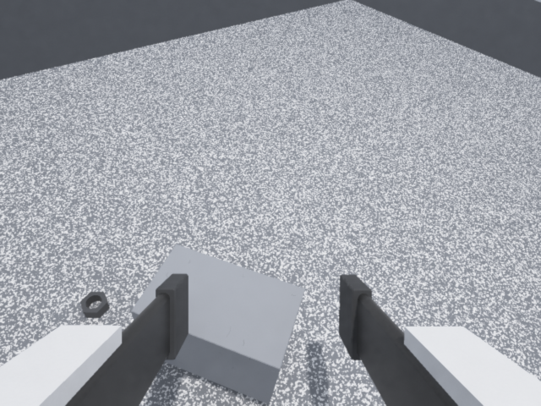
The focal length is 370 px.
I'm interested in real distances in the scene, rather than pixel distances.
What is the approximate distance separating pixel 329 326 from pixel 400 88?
320 mm

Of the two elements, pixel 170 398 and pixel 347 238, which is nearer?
pixel 170 398

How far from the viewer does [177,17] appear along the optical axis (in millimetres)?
2439

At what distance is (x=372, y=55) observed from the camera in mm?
486

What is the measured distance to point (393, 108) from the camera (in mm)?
395

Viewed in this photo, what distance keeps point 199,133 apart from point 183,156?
0.118 feet

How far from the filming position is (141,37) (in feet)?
7.14

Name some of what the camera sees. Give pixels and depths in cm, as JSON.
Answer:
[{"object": "nut", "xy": [91, 299], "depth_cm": 20.9}, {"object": "block", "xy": [231, 321], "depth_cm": 16.0}]

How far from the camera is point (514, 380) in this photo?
0.215ft

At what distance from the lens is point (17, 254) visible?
229 mm

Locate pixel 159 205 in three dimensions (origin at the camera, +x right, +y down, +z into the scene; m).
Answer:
(-0.081, 0.002, 0.268)

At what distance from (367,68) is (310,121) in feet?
0.50

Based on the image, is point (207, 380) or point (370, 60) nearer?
point (207, 380)

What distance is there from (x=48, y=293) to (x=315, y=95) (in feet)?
1.02

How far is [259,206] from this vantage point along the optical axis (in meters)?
0.28

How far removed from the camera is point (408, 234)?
27.0 cm

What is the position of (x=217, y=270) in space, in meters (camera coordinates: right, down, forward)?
(-0.026, 0.033, 0.177)
